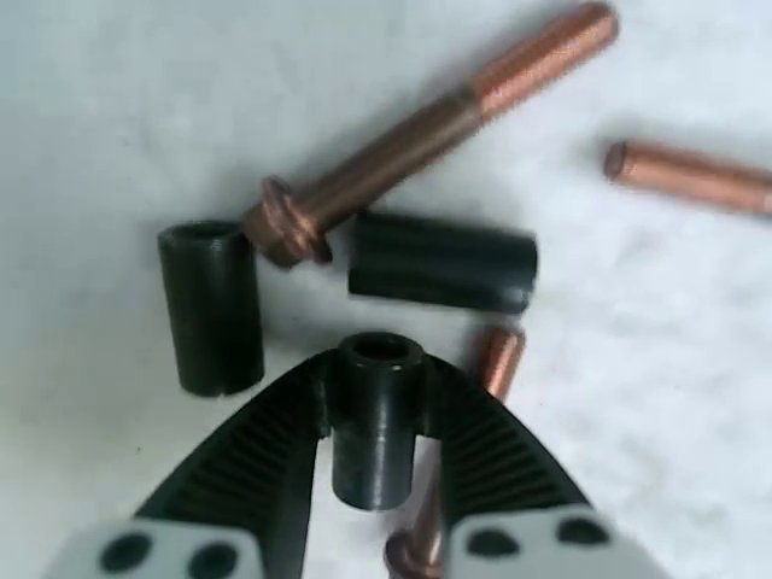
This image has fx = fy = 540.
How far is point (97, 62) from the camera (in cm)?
11.7
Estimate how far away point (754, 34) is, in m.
0.104
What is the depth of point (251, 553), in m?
0.072
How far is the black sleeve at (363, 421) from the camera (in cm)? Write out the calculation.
Real size ~ 2.2 cm
Edge pixels: (328, 422), (429, 420)
Size in pixels = sqrt((429 - 328)**2 + (422 - 420)**2) = 101 px
Depth = focal length * real size / size in pixels = 540 * 2.2 / 101 = 11.8 cm
